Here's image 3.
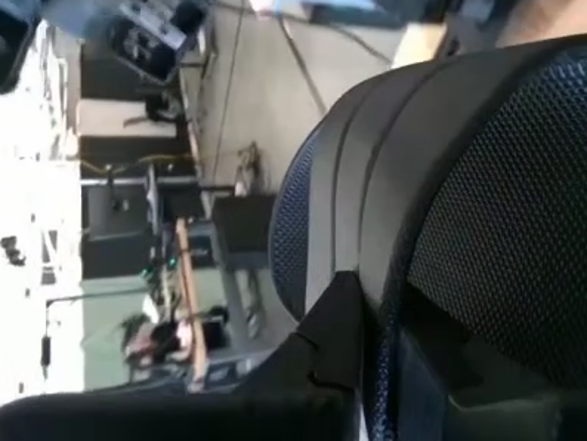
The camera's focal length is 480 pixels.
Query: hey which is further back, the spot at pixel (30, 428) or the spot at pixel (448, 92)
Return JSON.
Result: {"value": "spot at pixel (448, 92)"}
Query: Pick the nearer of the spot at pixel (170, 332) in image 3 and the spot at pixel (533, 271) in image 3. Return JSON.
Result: {"value": "spot at pixel (533, 271) in image 3"}
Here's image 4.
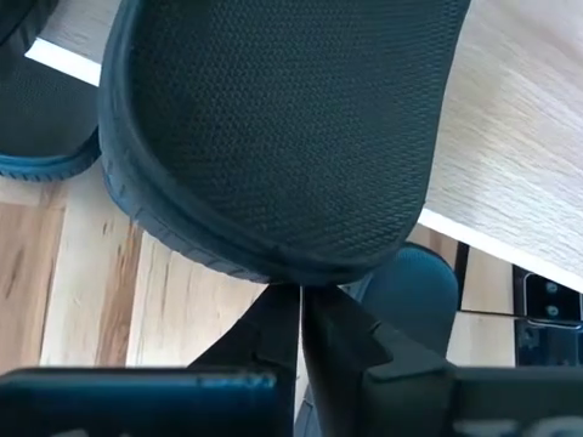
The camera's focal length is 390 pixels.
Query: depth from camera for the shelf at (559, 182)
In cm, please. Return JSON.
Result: {"value_cm": 17.2}
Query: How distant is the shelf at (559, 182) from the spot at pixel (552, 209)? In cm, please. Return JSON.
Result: {"value_cm": 1.4}
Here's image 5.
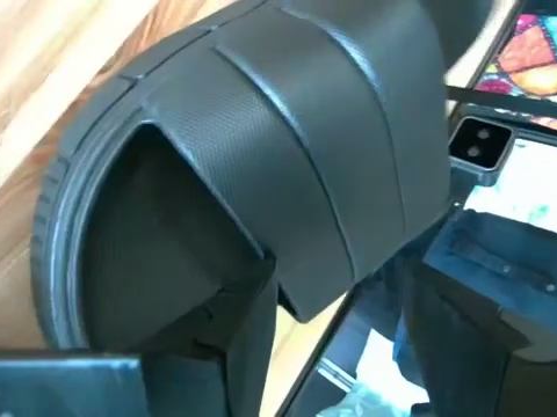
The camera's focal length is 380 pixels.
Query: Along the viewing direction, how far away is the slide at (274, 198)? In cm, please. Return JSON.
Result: {"value_cm": 10.9}
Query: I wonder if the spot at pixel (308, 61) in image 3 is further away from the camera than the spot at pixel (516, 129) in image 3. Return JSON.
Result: {"value": true}
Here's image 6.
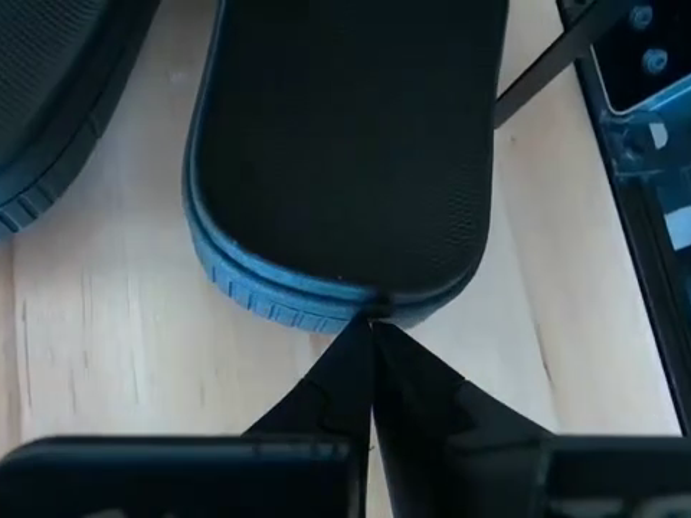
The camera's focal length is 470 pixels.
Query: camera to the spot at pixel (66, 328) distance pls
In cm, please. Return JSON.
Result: {"value_cm": 13.4}
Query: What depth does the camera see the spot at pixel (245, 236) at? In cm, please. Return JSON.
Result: {"value_cm": 10.6}
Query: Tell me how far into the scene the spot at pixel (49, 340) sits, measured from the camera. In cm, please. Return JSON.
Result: {"value_cm": 13.2}
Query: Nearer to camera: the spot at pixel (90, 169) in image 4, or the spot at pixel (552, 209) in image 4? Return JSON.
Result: {"value": "spot at pixel (552, 209) in image 4"}
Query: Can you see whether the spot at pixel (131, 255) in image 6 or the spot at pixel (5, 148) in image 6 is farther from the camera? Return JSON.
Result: {"value": "spot at pixel (131, 255) in image 6"}
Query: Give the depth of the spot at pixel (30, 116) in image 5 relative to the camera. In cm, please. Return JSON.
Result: {"value_cm": 10.3}
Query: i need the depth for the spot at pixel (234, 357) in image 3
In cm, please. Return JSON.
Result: {"value_cm": 334.1}
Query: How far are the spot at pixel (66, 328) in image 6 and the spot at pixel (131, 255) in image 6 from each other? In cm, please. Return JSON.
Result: {"value_cm": 2.8}
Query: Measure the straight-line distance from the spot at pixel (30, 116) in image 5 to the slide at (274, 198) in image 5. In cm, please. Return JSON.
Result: {"value_cm": 6.7}
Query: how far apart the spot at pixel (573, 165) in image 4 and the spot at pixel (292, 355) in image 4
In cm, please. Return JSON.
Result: {"value_cm": 17.6}
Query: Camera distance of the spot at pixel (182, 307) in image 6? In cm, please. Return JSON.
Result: {"value_cm": 14.3}
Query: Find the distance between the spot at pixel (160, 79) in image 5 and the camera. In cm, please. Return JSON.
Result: {"value_cm": 10.0}
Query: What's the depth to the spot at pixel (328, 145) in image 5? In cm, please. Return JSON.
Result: {"value_cm": 10.9}
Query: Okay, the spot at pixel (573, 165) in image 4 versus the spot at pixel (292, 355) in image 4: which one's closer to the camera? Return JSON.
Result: {"value": "spot at pixel (292, 355) in image 4"}
